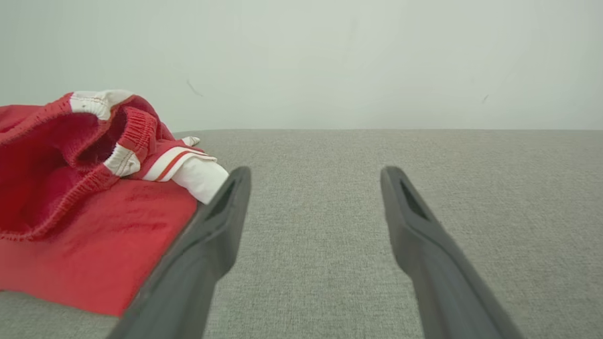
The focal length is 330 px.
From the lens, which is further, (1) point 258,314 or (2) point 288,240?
(2) point 288,240

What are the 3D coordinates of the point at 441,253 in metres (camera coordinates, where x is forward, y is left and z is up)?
(0.071, -0.030, -0.018)

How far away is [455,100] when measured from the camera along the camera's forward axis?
593mm

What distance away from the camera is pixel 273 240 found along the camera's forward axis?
0.259 m

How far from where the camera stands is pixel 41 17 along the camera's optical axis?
562 millimetres

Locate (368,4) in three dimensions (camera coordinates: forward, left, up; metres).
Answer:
(0.522, -0.111, 0.277)

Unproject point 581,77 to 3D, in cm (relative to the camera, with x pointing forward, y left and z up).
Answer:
(55.8, -51.4, 16.8)

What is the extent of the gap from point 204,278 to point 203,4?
0.573 metres

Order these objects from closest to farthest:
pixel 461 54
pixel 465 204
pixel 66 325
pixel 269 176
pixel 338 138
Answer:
pixel 66 325, pixel 465 204, pixel 269 176, pixel 338 138, pixel 461 54

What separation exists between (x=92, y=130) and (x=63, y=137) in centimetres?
1.8

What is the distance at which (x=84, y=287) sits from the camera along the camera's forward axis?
21.7 cm

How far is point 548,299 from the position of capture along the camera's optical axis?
0.674 feet

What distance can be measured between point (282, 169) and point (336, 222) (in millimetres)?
102

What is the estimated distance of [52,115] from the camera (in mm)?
191

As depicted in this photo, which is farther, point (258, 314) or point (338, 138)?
point (338, 138)

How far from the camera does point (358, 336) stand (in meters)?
0.196

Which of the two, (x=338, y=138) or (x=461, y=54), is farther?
(x=461, y=54)

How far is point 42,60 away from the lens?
0.600m

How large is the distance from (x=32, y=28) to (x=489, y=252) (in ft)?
2.570

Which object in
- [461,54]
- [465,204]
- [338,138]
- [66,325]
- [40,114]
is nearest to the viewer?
[40,114]

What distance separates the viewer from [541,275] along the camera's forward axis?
0.719 feet

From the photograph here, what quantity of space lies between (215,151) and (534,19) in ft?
1.862

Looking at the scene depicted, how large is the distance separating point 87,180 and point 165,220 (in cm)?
6.4
